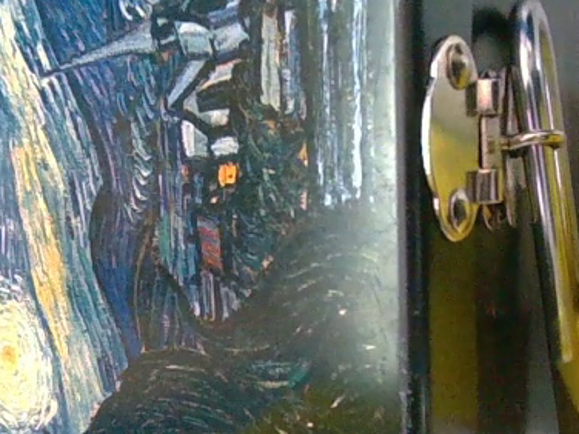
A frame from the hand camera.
When pixel (262, 20) and pixel (82, 396) are compared by camera distance, the farther is pixel (82, 396).
The z-distance from the camera to the painted tin box at pixel (122, 216) is 3.7 in.
In this photo, of pixel (176, 83) and pixel (576, 139), the more distant one is pixel (576, 139).
Pixel (65, 199) is at a depth of 4.0 in.
Seen from the camera, pixel (578, 91) lies at a depth of 5.0 in.
The distance between the camera and pixel (450, 170) comes out to 2.8 in.
The distance from pixel (176, 83) to the painted tin box at pixel (122, 216) is 0.9 in.
